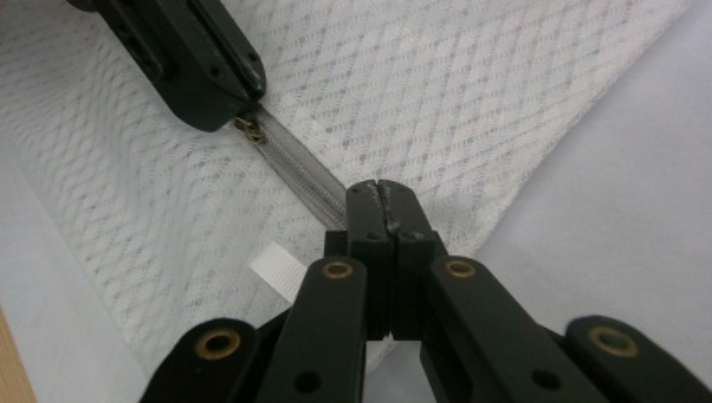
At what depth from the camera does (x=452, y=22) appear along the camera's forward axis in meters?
0.136

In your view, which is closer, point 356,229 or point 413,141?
point 356,229

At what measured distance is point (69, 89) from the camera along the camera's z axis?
0.156 meters

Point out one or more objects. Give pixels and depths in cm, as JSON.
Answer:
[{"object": "zipper", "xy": [303, 172], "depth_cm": 12.1}]

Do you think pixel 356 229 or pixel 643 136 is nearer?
pixel 356 229

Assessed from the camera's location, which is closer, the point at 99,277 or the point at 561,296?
the point at 561,296

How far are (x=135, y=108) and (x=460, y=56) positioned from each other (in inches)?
4.88

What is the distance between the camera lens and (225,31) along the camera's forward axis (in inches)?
4.06

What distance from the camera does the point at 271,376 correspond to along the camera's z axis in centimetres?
4.7

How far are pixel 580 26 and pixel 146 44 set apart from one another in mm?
137

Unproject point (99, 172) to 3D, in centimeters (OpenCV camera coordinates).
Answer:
(-9.8, -1.1, 13.9)

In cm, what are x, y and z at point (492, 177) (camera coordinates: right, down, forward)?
(4.2, -0.7, 11.2)

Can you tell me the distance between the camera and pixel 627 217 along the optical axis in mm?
103

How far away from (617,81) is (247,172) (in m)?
0.126

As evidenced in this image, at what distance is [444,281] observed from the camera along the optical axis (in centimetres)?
6.5

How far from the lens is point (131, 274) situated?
0.122 meters

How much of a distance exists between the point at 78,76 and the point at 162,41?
94mm

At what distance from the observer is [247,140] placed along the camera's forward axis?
128mm
